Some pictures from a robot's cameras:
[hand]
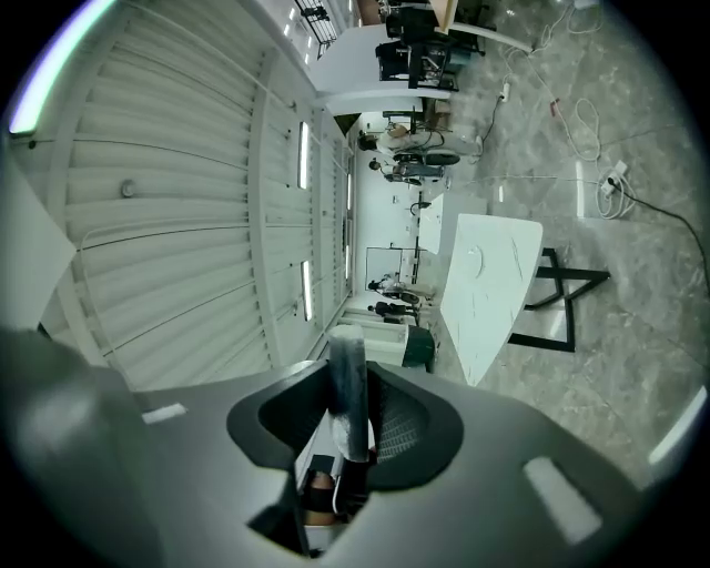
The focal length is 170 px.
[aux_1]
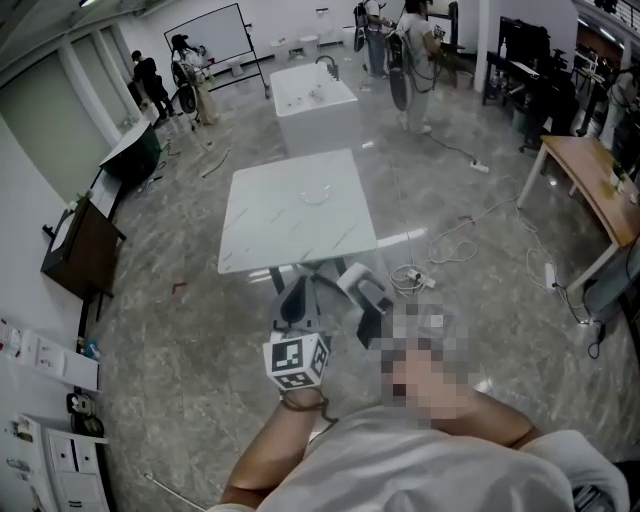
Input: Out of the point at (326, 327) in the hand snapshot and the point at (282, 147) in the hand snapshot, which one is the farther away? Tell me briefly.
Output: I'd go with the point at (326, 327) in the hand snapshot.
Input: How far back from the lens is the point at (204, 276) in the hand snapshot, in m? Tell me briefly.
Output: About 1.57 meters from the camera.
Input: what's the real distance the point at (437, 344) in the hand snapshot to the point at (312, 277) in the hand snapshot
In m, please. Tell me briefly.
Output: 3.57 meters
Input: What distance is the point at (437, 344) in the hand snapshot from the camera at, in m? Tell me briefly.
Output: Roughly 3.49 meters.
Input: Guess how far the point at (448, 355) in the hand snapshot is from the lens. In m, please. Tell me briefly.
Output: Its depth is about 2.81 meters.
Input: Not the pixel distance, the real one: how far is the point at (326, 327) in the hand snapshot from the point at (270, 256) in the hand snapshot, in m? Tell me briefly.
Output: Around 3.33 meters, point to point.
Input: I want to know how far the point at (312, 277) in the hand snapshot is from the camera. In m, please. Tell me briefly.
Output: Approximately 4.57 meters.
